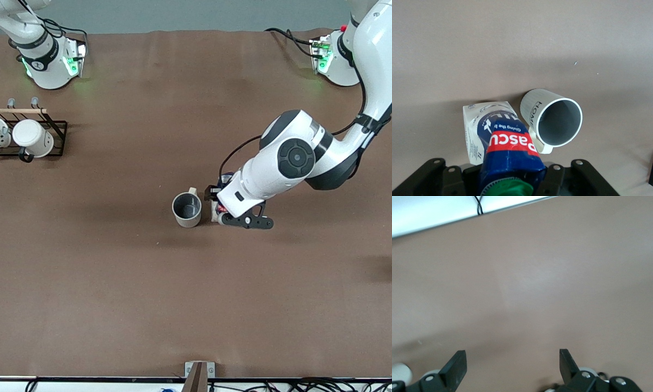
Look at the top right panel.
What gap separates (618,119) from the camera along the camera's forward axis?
0.424 meters

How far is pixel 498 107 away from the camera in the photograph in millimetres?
205

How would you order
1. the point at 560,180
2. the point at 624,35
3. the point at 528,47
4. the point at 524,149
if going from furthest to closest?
the point at 624,35
the point at 528,47
the point at 524,149
the point at 560,180

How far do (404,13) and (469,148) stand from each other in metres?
0.217

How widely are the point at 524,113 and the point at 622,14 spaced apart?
1.008ft

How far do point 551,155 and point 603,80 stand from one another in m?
0.219

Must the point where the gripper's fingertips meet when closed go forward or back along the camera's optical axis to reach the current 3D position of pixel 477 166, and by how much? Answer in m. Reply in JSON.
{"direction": "back", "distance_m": 0.040}

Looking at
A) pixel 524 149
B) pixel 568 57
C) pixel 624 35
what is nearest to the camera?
pixel 524 149

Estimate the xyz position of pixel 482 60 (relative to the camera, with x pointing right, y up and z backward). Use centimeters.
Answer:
(-7.3, 6.9, -27.9)

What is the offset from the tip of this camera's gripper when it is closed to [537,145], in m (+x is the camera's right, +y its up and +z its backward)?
(0.037, -0.030, -0.156)

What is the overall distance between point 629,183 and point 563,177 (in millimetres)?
577

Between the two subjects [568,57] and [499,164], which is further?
[568,57]

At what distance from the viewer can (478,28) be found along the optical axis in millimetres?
264

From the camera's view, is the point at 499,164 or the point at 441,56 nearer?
the point at 499,164

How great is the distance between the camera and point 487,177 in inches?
3.90

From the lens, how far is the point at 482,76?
286mm

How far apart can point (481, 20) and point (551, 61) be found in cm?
14.9

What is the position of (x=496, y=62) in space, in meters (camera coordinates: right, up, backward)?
(-0.050, 0.069, -0.287)

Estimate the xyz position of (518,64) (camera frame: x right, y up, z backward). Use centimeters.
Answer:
(-1.1, 6.7, -30.1)

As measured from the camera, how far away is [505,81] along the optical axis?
0.990 ft

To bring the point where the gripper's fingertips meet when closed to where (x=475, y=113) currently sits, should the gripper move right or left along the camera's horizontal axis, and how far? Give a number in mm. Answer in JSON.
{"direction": "left", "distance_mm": 53}

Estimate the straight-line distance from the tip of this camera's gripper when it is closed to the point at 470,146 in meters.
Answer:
0.061

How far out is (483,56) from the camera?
0.278m

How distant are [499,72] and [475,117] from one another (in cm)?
12.4

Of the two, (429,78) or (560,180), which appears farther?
(429,78)

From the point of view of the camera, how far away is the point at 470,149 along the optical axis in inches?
7.46

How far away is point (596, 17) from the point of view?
0.327 meters
